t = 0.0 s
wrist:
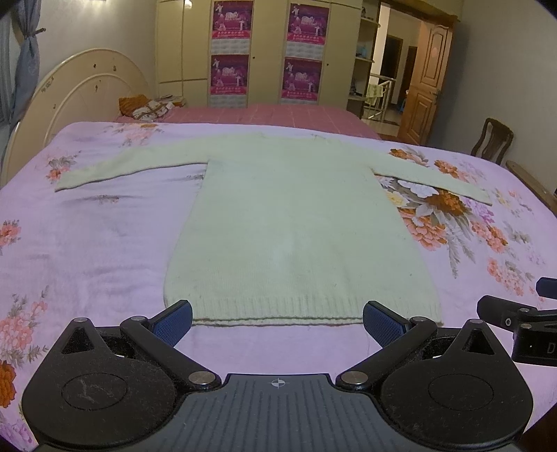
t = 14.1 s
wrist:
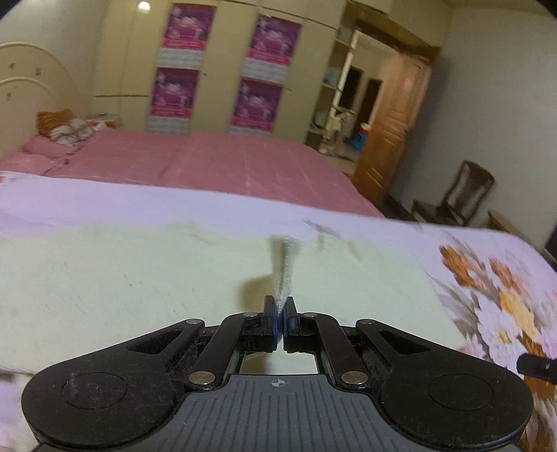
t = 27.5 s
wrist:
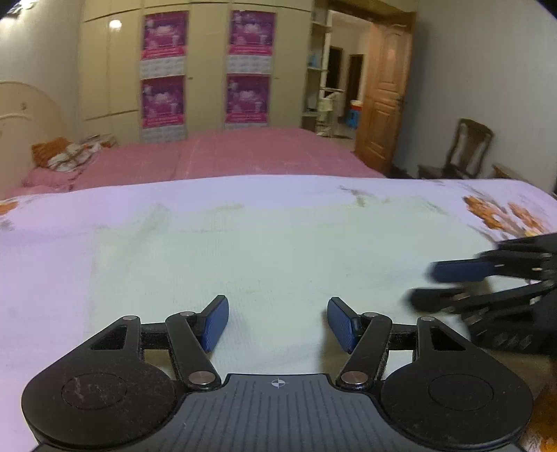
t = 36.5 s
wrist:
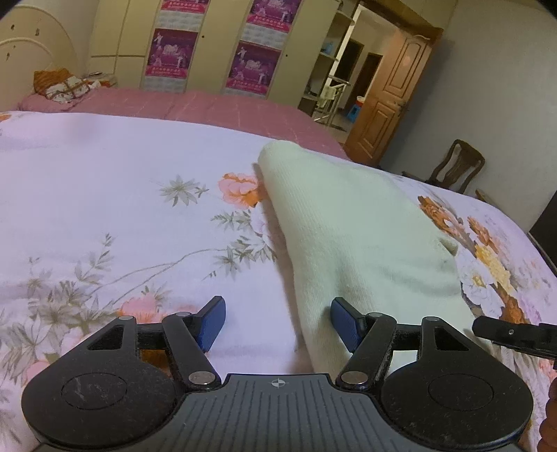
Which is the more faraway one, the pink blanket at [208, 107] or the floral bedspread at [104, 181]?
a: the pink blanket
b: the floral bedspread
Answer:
a
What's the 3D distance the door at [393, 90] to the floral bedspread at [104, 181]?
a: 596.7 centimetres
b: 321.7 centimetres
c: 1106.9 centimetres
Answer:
b
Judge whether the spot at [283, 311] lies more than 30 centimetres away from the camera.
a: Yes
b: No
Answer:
b
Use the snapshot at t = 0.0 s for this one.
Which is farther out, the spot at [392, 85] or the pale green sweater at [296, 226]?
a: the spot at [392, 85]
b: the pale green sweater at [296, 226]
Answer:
a
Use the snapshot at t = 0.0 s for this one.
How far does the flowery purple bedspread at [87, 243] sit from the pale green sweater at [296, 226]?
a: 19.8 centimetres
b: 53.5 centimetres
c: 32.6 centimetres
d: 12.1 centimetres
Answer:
c
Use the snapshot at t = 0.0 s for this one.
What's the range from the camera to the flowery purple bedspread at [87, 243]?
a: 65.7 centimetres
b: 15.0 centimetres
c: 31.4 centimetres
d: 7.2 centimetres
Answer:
c
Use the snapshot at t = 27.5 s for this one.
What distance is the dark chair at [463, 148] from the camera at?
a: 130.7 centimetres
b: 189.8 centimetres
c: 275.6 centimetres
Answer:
b
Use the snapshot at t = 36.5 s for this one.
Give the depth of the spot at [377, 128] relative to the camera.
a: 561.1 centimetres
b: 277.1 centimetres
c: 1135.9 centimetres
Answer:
b
